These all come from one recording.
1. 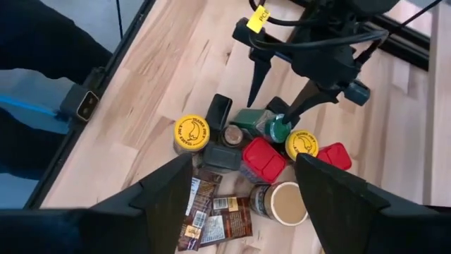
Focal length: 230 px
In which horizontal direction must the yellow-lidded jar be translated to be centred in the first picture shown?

left

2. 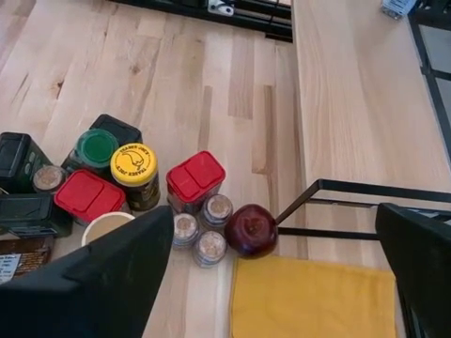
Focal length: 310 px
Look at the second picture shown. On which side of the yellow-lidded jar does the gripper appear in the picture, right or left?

right

